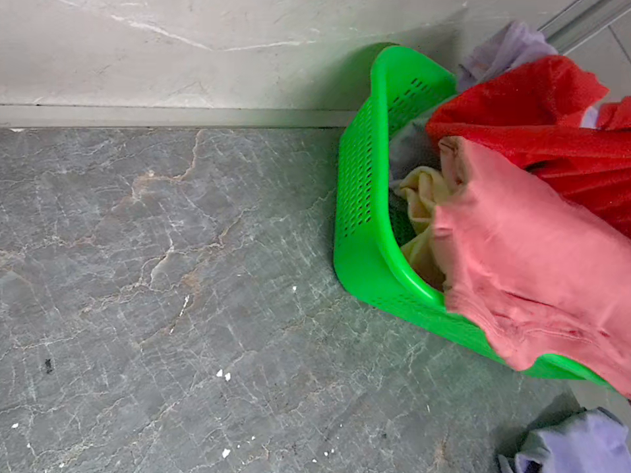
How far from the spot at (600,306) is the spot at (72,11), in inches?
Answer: Between the spot at (72,11) and the spot at (600,306), the distance is 17.3 inches.
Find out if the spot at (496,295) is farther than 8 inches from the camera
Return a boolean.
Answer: true
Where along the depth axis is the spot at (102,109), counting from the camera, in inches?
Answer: From the viewpoint of this photo, the spot at (102,109) is 13.8 inches away.
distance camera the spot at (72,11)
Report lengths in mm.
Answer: The range from the camera to the spot at (72,11) is 277 millimeters.
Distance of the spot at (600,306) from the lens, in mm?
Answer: The z-distance from the camera to the spot at (600,306) is 406 millimeters.
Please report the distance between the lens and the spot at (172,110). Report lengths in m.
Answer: From where the picture was taken, the spot at (172,110) is about 0.398 meters away.
